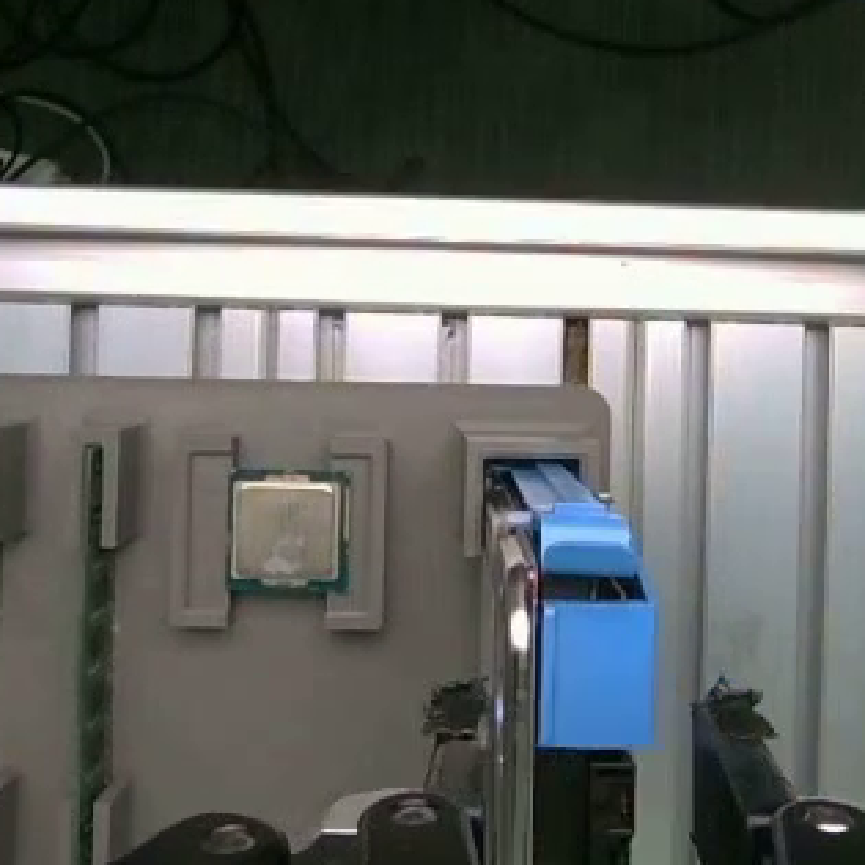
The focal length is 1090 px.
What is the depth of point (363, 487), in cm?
33.7
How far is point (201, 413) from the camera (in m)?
0.343
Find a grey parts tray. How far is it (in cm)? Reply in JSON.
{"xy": [133, 687], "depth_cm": 34.1}
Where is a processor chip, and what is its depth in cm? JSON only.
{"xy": [289, 517], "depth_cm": 33.2}
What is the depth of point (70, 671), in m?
0.340
